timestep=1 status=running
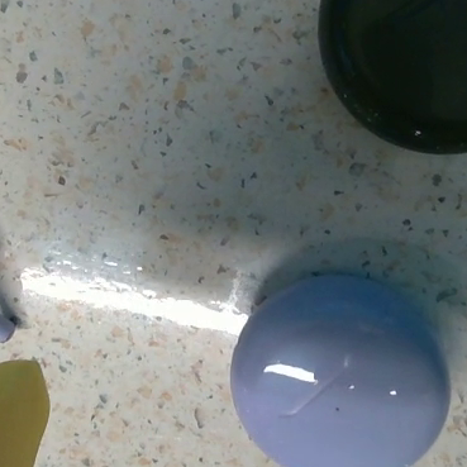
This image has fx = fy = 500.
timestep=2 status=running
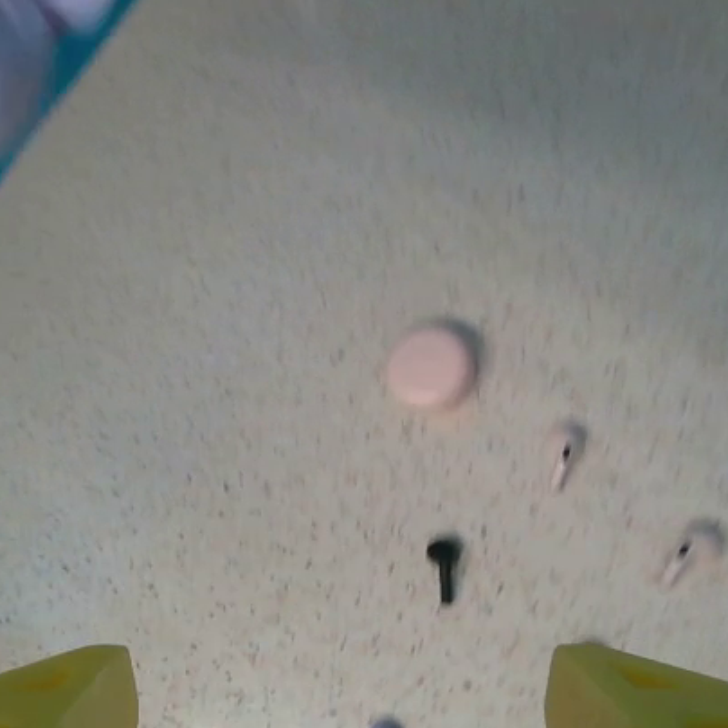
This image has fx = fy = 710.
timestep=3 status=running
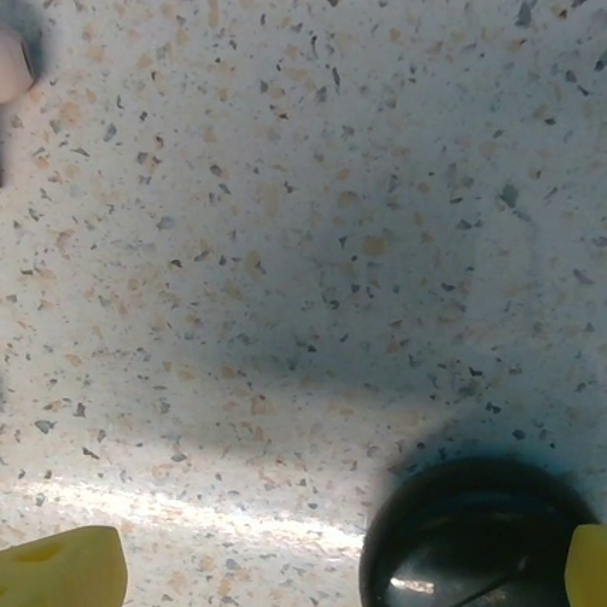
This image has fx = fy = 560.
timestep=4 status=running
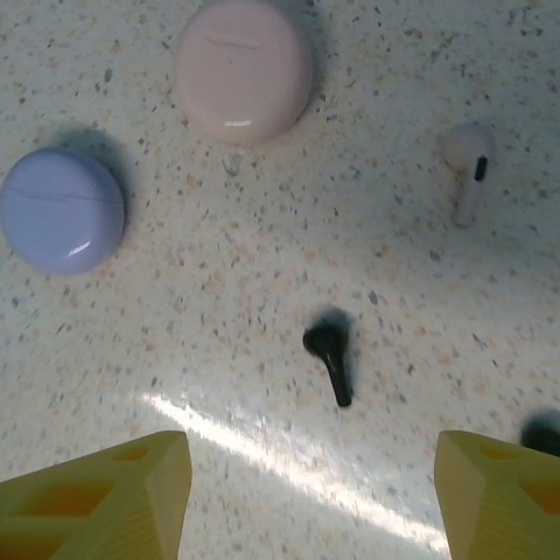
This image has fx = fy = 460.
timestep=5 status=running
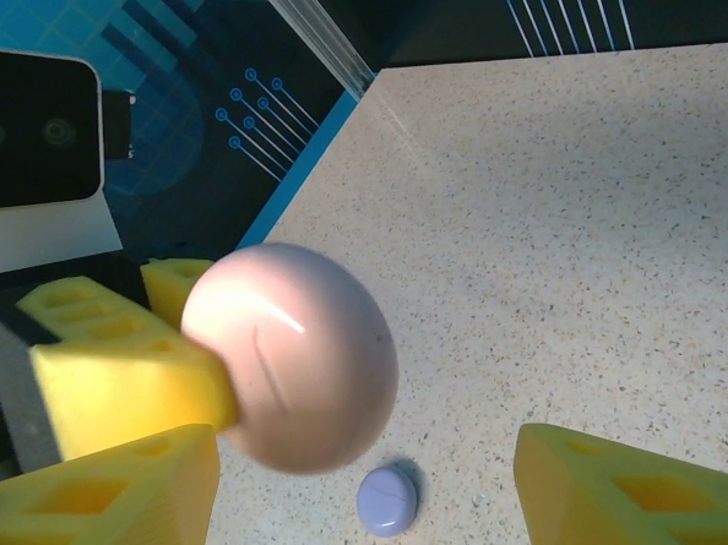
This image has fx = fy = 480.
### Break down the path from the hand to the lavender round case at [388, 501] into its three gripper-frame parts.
2.0 cm to the right, 24.0 cm down and 17.5 cm forward in the hand's frame.

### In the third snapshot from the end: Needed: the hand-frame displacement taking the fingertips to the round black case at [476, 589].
Move 2.5 cm to the right, 1.3 cm down and 0.4 cm forward.

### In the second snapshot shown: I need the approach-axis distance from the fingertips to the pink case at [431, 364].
About 28.4 cm along the axis.

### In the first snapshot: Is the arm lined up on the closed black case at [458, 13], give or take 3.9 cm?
No.

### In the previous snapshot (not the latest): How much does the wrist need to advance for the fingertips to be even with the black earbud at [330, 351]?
Approx. 6.8 cm.

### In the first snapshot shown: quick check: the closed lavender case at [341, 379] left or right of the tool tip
Right, judging by the image.

